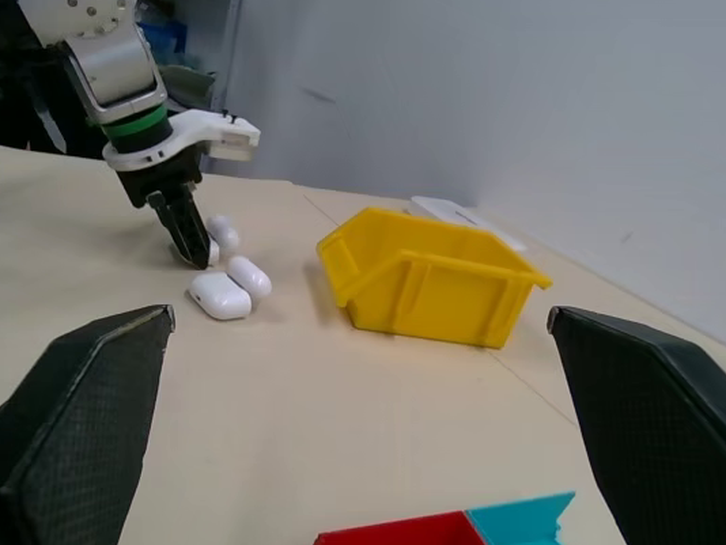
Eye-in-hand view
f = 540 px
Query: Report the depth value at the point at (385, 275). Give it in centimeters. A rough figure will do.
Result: 42
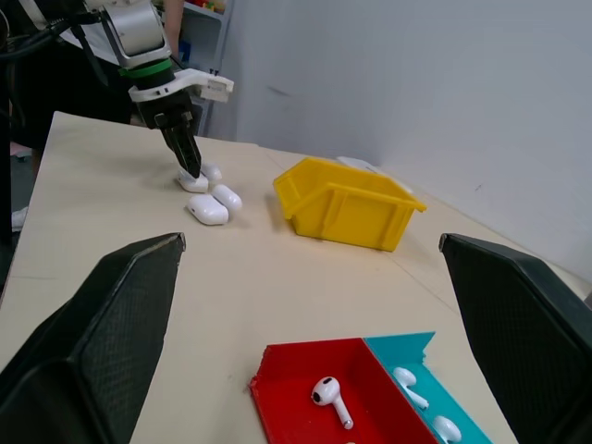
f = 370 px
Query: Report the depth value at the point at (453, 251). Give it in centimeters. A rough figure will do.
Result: 9
